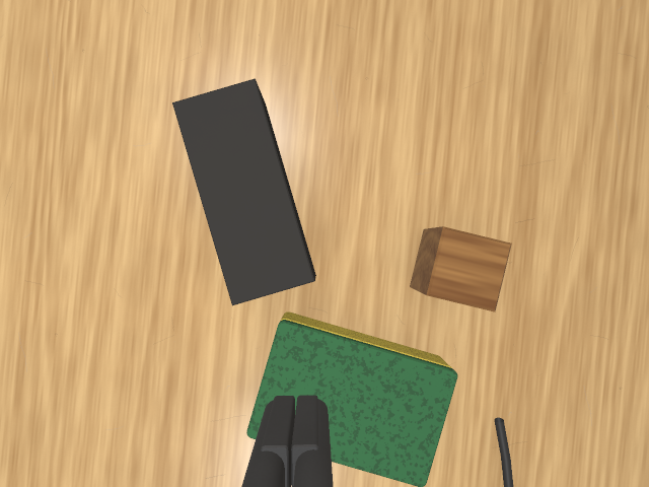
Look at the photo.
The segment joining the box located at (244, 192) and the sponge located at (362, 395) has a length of 14.1cm.
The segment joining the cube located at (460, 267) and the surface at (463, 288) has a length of 1.2cm.
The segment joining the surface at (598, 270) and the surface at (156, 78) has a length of 33.8cm.
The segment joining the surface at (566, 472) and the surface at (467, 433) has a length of 7.5cm.
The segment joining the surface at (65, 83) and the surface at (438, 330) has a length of 31.2cm.
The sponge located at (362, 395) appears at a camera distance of 20.8cm.
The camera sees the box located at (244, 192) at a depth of 19.9cm.
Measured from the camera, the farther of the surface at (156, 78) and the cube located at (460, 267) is the surface at (156, 78).
